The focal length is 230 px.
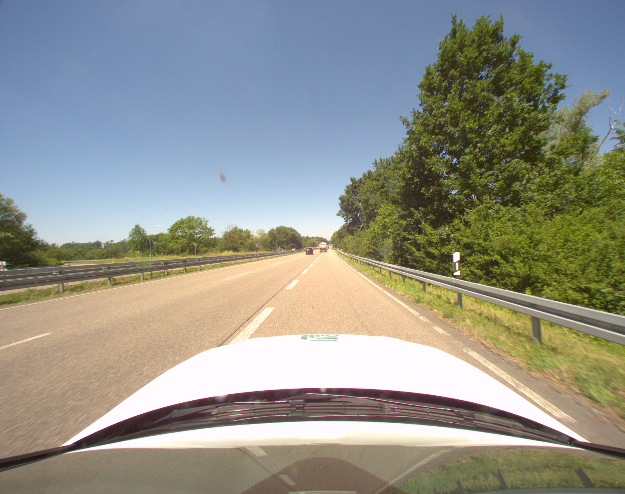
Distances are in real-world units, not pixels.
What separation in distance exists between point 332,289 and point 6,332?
8028 millimetres

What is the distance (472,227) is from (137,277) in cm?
1688

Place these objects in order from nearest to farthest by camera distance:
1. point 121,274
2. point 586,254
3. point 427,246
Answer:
point 586,254 < point 427,246 < point 121,274

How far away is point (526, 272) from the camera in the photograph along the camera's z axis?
6.34 metres

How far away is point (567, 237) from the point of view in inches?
247

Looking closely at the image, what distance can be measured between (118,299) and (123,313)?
8.16ft

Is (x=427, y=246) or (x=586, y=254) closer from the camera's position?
(x=586, y=254)

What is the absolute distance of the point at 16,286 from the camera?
25.1 ft

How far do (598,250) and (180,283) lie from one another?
47.4 feet

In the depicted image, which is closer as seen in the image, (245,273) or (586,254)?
(586,254)

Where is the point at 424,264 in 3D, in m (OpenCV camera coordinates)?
(4.92, 0.86, 10.68)

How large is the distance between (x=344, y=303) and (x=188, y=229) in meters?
58.4

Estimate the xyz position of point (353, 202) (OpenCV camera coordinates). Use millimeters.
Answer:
(5835, -6817, 37663)

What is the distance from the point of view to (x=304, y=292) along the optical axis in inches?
323

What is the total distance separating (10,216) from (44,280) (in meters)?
31.5

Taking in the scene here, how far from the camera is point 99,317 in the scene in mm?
5581

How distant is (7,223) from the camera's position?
86.6ft

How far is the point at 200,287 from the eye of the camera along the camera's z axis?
32.6 feet

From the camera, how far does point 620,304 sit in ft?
17.4

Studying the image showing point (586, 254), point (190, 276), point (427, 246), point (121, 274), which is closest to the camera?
point (586, 254)

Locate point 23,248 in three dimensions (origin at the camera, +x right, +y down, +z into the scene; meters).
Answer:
(-35.87, 0.35, 28.63)

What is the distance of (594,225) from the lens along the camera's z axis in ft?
22.4

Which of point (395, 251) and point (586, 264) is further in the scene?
point (395, 251)
